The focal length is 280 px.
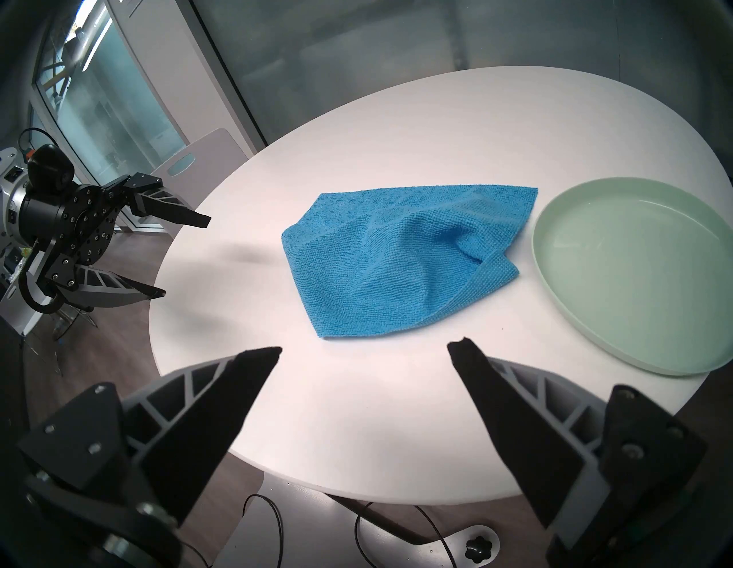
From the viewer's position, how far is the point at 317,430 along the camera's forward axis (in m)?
0.178

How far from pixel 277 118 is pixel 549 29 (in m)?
1.050

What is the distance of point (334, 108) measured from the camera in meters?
1.019

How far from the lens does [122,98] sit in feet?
4.738

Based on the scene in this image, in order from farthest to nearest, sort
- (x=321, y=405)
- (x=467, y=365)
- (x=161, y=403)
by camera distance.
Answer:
(x=321, y=405)
(x=467, y=365)
(x=161, y=403)

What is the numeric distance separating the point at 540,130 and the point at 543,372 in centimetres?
39.1

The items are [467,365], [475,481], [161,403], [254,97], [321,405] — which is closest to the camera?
[161,403]

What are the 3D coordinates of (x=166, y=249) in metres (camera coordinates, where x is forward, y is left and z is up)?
(2.450, 1.848, 0.266)

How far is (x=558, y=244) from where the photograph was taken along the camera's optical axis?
207 mm

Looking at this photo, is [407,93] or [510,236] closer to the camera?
[510,236]

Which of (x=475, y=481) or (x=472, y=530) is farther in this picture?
(x=472, y=530)

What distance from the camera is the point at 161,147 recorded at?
1.674 metres

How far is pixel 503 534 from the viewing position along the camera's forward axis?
556 mm

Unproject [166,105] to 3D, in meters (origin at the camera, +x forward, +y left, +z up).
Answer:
(1.237, 1.016, 0.890)

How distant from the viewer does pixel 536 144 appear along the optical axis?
1.044 feet

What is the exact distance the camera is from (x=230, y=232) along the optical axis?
16.94 inches

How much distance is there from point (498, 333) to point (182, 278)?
0.406 m

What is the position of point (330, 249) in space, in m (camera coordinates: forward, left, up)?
(0.303, 0.035, 0.030)

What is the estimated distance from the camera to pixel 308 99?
103.2 centimetres

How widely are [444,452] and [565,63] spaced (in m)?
0.943

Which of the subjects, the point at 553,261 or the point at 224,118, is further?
the point at 224,118

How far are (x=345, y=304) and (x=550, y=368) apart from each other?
0.158 metres

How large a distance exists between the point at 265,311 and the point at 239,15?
1.189m
